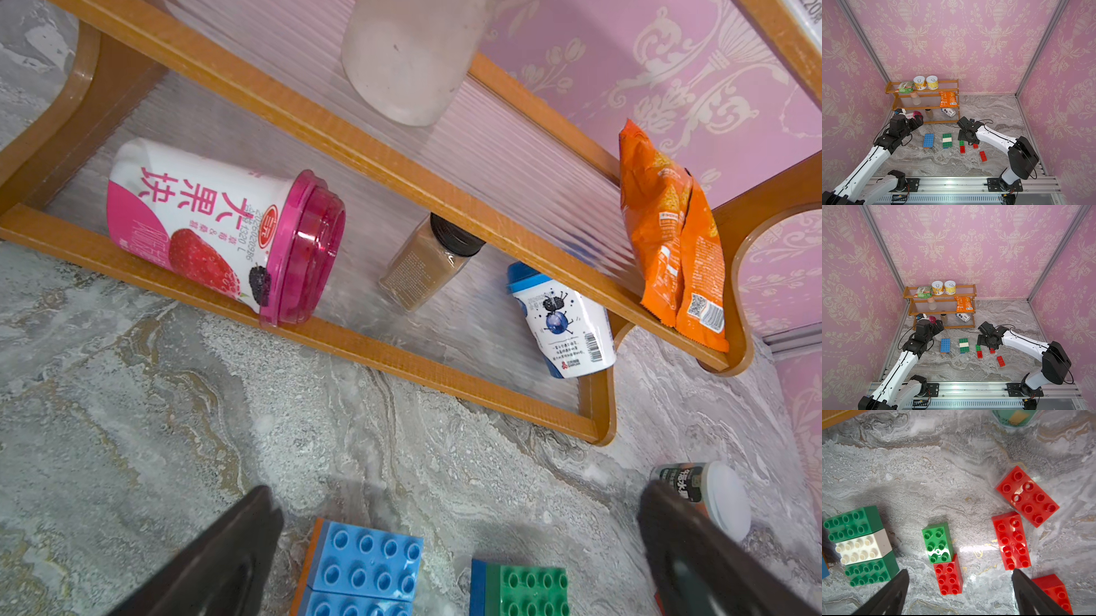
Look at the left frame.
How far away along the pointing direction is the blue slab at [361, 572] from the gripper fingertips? 6.4 cm.
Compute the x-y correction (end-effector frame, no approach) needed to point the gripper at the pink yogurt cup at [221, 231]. 13.3 cm to the left; 2.0 cm up.
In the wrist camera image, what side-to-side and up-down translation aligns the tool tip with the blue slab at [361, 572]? 5.9 cm to the left; 15.2 cm down.
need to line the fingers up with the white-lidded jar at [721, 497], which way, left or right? Right.
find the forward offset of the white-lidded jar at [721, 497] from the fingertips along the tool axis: 18.6 cm.
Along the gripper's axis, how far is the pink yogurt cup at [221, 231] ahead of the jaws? 13.7 cm.
